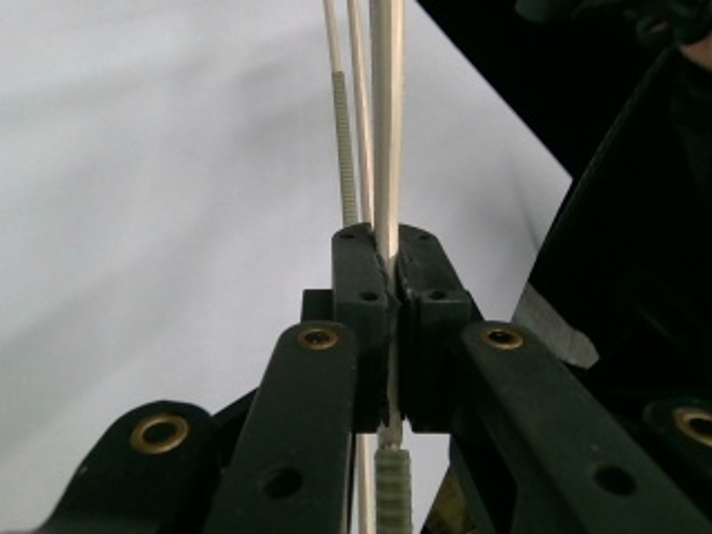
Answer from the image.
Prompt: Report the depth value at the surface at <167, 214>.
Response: 9.0 inches.

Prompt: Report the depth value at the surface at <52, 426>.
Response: 6.5 inches.

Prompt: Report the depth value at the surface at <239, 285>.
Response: 9.2 inches.

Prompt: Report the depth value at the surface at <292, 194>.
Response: 11.2 inches.

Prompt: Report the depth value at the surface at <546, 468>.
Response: 2.1 inches.

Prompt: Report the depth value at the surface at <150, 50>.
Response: 10.5 inches.

